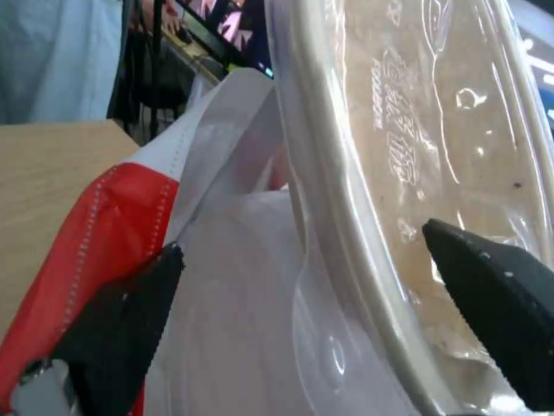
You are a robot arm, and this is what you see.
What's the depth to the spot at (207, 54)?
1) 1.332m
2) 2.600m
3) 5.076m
1
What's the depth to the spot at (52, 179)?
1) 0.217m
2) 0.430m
2
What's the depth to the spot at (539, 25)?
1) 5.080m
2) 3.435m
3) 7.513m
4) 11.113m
1
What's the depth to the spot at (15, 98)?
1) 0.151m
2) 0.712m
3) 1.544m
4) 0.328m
2
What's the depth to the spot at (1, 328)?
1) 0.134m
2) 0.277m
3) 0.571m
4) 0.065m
2
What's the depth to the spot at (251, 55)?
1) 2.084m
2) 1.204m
2
